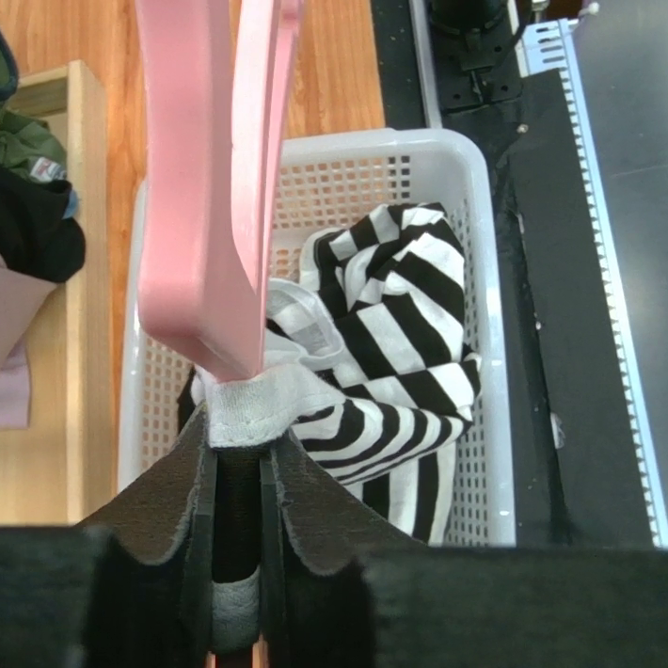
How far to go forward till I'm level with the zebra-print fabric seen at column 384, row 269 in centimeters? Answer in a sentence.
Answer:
Only counting the approach direction, the zebra-print fabric is forward of the fingertip plane by 25.0 centimetres.
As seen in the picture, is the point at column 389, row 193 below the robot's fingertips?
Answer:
No.
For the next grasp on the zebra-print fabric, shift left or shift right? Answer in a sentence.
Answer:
From the hand's current position, the zebra-print fabric is to the right.
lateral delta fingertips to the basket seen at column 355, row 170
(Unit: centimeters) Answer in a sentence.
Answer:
Lining my fingers up with the basket takes a sideways move of 8.4 centimetres right.
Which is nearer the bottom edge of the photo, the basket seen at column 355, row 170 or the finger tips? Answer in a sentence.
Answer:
The finger tips are closer to the bottom edge than the basket seen at column 355, row 170.
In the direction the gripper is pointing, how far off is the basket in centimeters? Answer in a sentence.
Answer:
Projected onto the approach axis, the distance from the fingertips to the basket comes to 32.9 centimetres.
